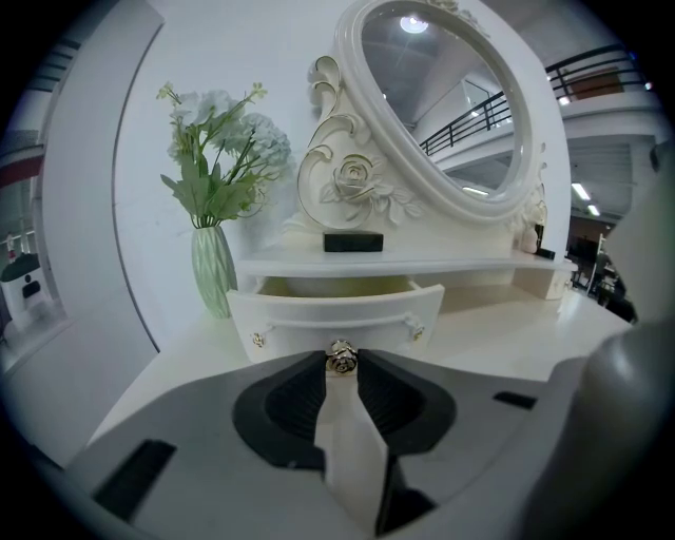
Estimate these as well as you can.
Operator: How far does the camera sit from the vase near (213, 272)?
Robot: 6.5 in
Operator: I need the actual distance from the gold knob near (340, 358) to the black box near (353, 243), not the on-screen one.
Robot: 4.2 in
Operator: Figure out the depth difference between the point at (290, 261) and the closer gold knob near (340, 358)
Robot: 1.2 in
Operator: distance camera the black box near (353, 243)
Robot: 6.3 in
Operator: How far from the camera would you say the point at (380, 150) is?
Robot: 8.1 in
